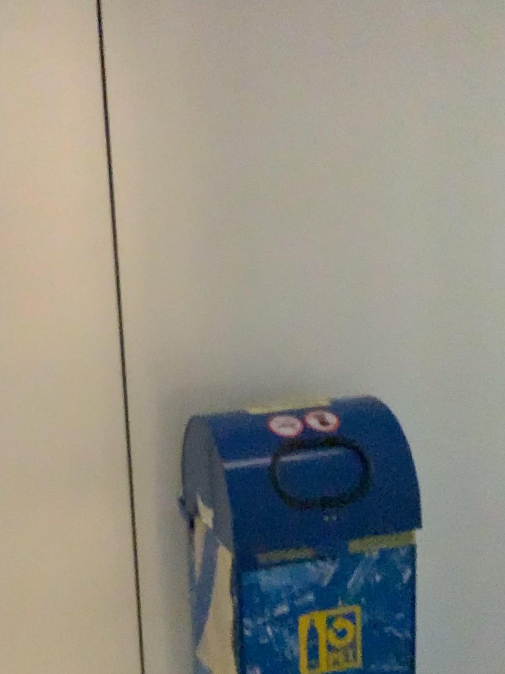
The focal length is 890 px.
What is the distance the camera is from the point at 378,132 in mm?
2033

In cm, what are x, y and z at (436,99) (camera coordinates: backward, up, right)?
(-206, 53, 41)

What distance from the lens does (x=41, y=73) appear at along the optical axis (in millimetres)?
1801

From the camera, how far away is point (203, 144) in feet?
6.31

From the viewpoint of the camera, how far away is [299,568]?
1.63 metres

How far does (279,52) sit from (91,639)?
4.53ft

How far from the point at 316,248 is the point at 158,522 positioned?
73 cm

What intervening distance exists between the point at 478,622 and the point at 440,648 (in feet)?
0.39

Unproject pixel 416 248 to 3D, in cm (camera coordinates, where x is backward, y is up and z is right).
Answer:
(-211, 20, 38)

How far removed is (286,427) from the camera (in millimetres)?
1691

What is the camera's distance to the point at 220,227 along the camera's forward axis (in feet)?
6.44

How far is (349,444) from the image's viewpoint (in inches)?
66.7

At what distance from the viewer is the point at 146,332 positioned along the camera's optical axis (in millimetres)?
1957

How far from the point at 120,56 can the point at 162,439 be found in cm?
82

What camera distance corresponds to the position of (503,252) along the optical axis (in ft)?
7.16

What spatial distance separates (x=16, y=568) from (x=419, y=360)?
1059 millimetres

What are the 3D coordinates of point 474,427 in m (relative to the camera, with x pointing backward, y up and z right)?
(-2.24, -0.23, 0.55)
